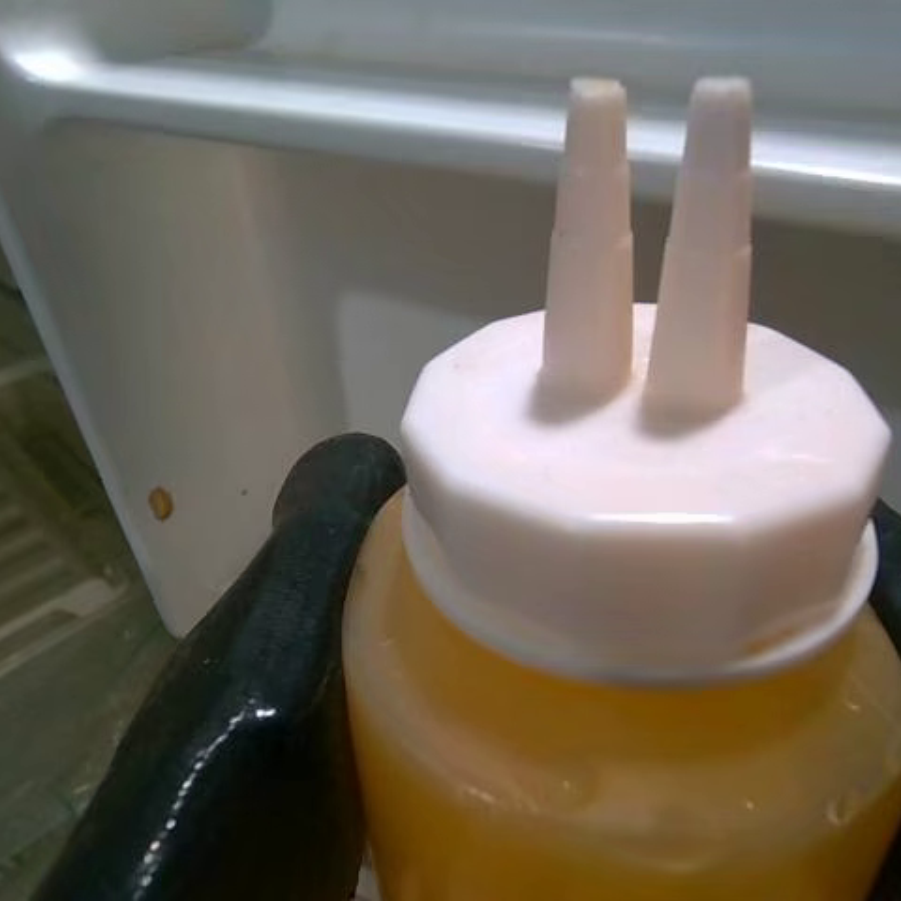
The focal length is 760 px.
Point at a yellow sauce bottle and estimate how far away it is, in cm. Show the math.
Position in the image: (594, 442)
Opposite edges: (406, 490), (875, 490)
Size in the image = 875 - 406 = 469 px
Real size ≈ 3.6 cm
Depth = focal length · real size / size in the image = 760 · 3.6 / 469 = 5.8 cm
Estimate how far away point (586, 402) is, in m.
0.061
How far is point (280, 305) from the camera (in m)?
0.293
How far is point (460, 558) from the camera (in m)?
0.056
